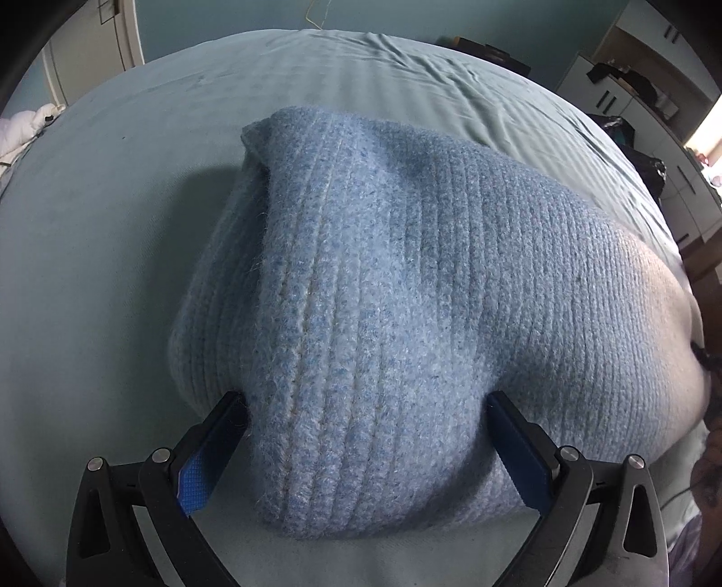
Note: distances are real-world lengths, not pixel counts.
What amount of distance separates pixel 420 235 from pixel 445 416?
0.232 feet

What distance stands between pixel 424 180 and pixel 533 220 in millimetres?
59

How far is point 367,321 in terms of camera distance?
0.086m

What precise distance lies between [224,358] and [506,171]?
0.167 metres

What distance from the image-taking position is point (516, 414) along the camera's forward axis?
0.087 m

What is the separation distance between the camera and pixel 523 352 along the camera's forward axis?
0.105 m

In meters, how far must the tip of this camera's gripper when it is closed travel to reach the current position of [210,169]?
0.215

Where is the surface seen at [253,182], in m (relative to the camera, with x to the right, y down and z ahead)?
(-0.056, -0.064, 0.120)

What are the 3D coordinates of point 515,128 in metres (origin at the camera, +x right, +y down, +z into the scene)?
(0.213, -0.260, 0.289)

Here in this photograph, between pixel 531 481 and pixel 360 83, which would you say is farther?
pixel 360 83

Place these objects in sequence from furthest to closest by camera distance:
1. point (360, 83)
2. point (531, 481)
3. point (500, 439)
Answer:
1. point (360, 83)
2. point (500, 439)
3. point (531, 481)

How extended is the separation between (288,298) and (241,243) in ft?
0.165

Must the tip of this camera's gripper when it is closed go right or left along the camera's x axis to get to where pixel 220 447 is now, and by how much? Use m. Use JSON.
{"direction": "left", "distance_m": 0.051}

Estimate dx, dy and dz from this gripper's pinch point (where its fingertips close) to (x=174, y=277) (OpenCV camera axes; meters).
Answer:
(-0.129, -0.058, 0.024)

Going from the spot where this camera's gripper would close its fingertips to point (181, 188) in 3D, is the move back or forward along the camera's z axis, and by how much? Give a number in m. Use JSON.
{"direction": "forward", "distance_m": 0.049}

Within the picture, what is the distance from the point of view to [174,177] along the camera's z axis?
0.182 meters

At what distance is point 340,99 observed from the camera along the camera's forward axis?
0.235 m

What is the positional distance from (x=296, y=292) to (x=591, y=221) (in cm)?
17.8

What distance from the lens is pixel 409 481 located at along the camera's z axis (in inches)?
3.16

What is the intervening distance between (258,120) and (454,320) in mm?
267

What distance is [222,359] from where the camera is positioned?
0.335ft

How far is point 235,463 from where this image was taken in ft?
0.395

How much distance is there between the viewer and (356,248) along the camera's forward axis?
0.308ft

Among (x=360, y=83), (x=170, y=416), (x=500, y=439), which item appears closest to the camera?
(x=500, y=439)

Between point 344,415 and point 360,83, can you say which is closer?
point 344,415

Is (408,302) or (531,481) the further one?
(408,302)

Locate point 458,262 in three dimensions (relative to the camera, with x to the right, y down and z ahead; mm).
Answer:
(38, -20, 109)
